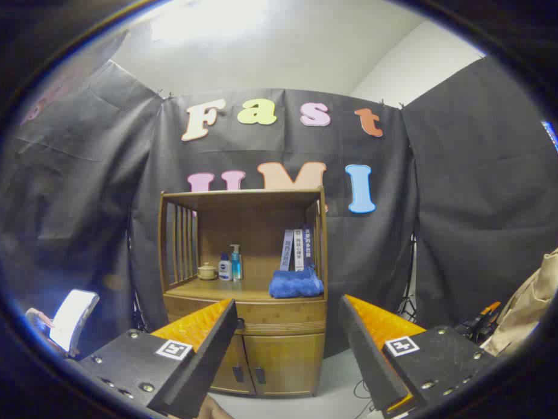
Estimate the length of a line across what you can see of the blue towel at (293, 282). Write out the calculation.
True span: about 16.3 cm
Opposite edges: (270, 284), (321, 281)
Span in pixels = sqrt((321 - 270)^2 + (284 - 281)^2) = 51 px
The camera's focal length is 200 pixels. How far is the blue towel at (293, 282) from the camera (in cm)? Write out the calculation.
Distance = focal length * true span / span in pixels = 200 * 16.3 / 51 = 63.9 cm
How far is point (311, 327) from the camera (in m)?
0.560
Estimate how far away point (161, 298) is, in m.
0.815
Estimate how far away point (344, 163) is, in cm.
103.6
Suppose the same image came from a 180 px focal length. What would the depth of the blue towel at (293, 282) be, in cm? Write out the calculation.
Distance = focal length * true span / span in pixels = 180 * 16.3 / 51 = 57.5 cm
